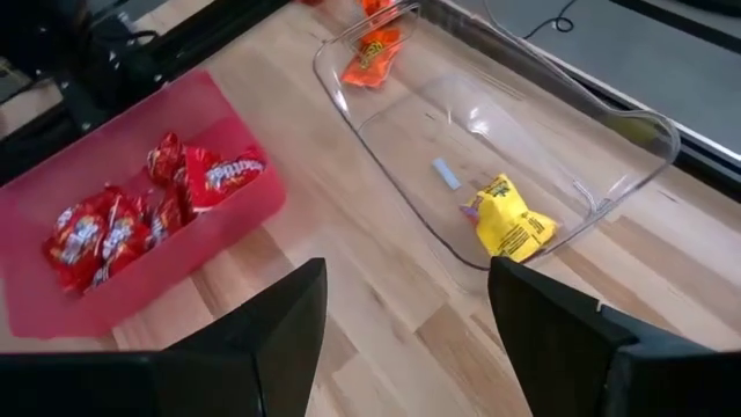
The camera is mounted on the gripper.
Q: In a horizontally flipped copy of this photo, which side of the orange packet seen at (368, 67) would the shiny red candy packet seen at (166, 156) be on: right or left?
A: right
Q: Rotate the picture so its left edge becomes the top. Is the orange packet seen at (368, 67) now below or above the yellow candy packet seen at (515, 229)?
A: above
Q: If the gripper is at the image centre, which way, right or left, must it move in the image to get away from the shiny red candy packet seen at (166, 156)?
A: right
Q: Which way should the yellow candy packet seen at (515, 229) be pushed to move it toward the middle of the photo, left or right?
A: left
